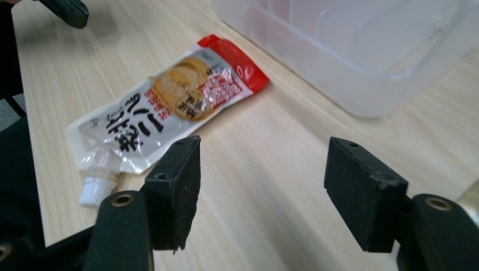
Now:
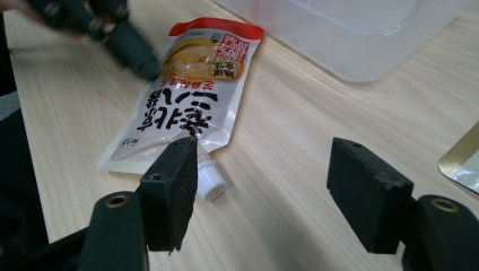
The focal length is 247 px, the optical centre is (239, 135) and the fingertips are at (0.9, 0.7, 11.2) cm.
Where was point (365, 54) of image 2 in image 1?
[374, 94]
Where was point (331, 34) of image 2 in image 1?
[339, 70]
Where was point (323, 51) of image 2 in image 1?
[331, 84]
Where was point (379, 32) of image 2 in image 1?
[387, 74]
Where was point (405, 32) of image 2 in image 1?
[415, 76]
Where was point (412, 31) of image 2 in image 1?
[424, 72]
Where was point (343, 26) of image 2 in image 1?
[352, 65]
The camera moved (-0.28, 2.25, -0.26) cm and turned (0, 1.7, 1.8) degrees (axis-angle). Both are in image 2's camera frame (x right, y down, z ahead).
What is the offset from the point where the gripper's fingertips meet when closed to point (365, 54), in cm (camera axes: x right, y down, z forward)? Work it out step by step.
Same point in image 1: (374, 94)
Lens distortion: small
Without the rotation = (374, 94) rotated by (0, -1.7, -1.8) degrees = (363, 91)
Parallax in y = 91 - 54 = 37 px
Pixels from centre = 91 - 135 = -44 px
Depth = (focal length · move down - pixels from centre · move ahead) / parallax = (247 · 2.25 - (-44) · (-0.26)) / 37 = (555.75 - 11.44) / 37 = 544.31 / 37 = 14.7 cm
Right of the camera = (x - centre x) · depth / focal length = (365 - 239) · 14.7 / 247 = 7.5 cm
Down from the camera = (y - centre y) · depth / focal length = (54 - 135) · 14.7 / 247 = -4.8 cm
From the fingertips = (right, down, depth) - fingertips = (7.5, -4.8, 14.7) - (0.9, 0.7, 11.2) = (6.6, -5.5, 3.5) cm
Between the fingers? no
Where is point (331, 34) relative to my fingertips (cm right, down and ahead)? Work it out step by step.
Same point in image 1: (339, 70)
Lens distortion: small
Without the rotation = (339, 70) rotated by (0, -1.7, -1.8) degrees = (329, 68)
Parallax in y = 68 - 34 = 34 px
Pixels from centre = 68 - 135 = -67 px
Depth = (focal length · move down - pixels from centre · move ahead) / parallax = (247 · 2.25 - (-67) · (-0.26)) / 34 = (555.75 - 17.42) / 34 = 538.33 / 34 = 15.8 cm
Right of the camera = (x - centre x) · depth / focal length = (331 - 239) · 15.8 / 247 = 5.9 cm
Down from the camera = (y - centre y) · depth / focal length = (34 - 135) · 15.8 / 247 = -6.5 cm
From the fingertips = (right, down, depth) - fingertips = (5.9, -6.5, 15.8) - (0.9, 0.7, 11.2) = (5.0, -7.2, 4.6) cm
Between the fingers? no
